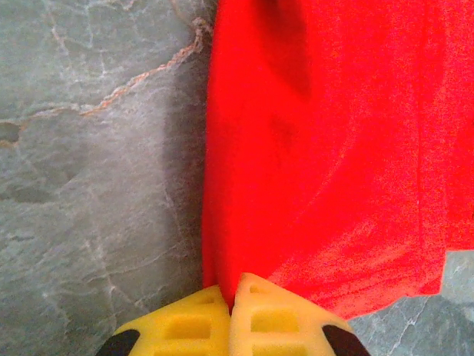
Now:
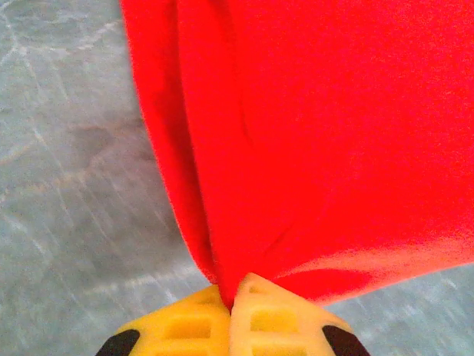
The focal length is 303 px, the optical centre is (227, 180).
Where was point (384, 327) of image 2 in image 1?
out of view
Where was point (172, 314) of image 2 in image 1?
on the gripper
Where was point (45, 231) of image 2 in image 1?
out of view
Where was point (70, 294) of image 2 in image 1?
out of view
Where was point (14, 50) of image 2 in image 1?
out of view
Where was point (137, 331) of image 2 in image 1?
on the gripper
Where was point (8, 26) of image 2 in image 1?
out of view
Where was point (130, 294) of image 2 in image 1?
out of view
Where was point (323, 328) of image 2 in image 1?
on the gripper
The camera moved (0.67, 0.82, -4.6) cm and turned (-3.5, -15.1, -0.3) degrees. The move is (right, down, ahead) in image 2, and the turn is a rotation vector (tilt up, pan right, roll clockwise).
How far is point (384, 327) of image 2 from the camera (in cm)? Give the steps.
Match in image 1: out of view, so can't triangulate
Estimated depth ~ 17.6 cm
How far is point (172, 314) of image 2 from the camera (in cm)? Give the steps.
Match in image 1: it moves with the camera, so can't triangulate
Estimated depth ~ 7.1 cm
